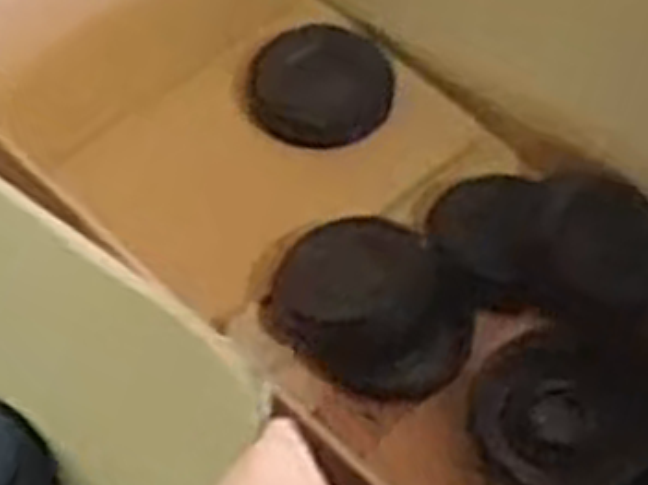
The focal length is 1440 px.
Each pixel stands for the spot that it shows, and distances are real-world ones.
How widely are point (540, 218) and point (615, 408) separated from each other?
16.4 centimetres

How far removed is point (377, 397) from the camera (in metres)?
1.097

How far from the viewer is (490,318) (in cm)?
112.5

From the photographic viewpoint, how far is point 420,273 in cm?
113.6

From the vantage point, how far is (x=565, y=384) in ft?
3.612

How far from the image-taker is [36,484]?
896mm

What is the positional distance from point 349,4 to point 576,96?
0.256 metres

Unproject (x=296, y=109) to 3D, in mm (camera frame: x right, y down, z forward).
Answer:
(-24, -116, 1256)

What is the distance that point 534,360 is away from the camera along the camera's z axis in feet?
3.641

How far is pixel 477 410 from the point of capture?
1.079 meters

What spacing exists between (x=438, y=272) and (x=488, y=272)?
0.127ft

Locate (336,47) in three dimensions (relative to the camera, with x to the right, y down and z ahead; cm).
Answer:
(1.1, -16.6, 122.4)

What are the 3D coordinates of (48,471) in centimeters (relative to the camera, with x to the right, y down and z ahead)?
(-17.3, 14.5, 90.4)

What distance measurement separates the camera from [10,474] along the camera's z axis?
88.4 cm

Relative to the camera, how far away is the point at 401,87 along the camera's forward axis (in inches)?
49.76
